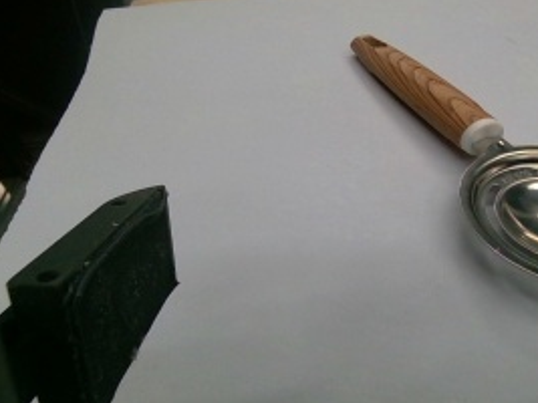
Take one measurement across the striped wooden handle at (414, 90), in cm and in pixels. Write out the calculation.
Physical size ≈ 2.1 cm
Endpoints: (404, 104), (430, 70)
Size in pixels = √((430 − 404)² + (104 − 70)²) = 43 px
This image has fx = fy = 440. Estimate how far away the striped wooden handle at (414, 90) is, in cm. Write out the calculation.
Depth = focal length × physical size / size in pixels = 440 × 2.1 / 43 = 21.5 cm
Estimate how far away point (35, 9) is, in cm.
104.2
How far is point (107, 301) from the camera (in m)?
0.071
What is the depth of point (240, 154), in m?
0.207
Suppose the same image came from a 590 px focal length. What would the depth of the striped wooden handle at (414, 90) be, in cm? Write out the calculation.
Depth = focal length × physical size / size in pixels = 590 × 2.1 / 43 = 28.8 cm
